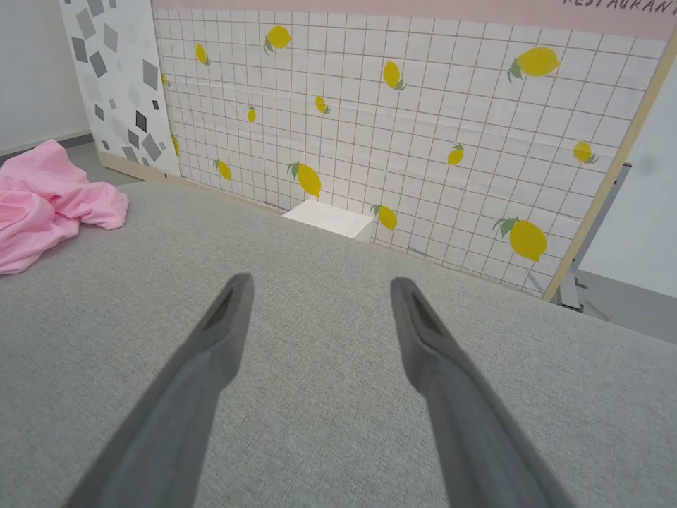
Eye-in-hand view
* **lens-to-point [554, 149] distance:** 714 mm.
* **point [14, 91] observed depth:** 1375 mm.
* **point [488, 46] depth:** 685 mm.
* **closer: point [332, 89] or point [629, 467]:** Point [629, 467].
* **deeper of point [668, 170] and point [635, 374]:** Point [668, 170].
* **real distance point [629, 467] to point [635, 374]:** 103 mm.
